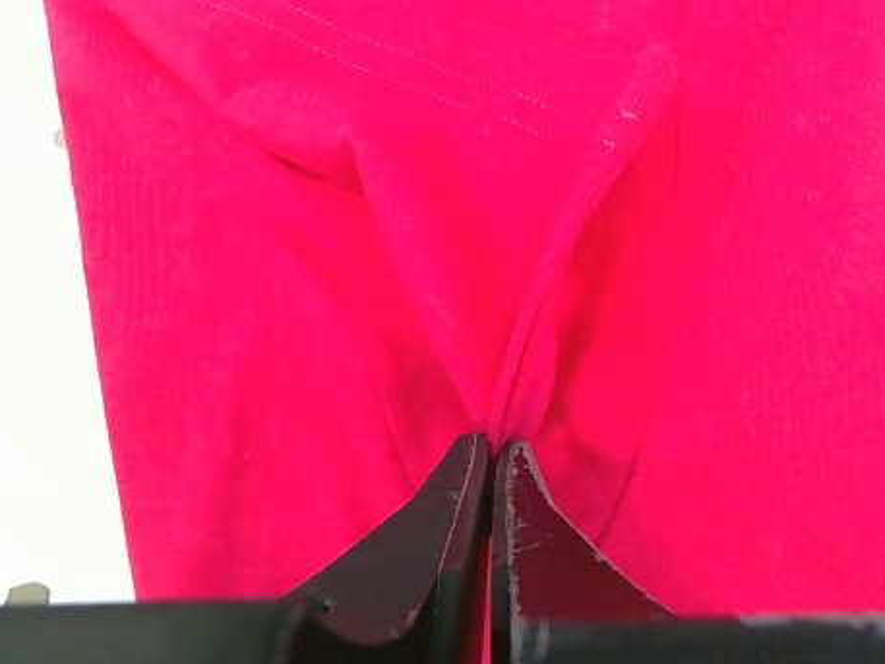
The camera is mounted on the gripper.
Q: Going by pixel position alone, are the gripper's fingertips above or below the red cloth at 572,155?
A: Below.
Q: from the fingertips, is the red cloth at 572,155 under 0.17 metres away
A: Yes.
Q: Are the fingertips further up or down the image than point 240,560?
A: Up.
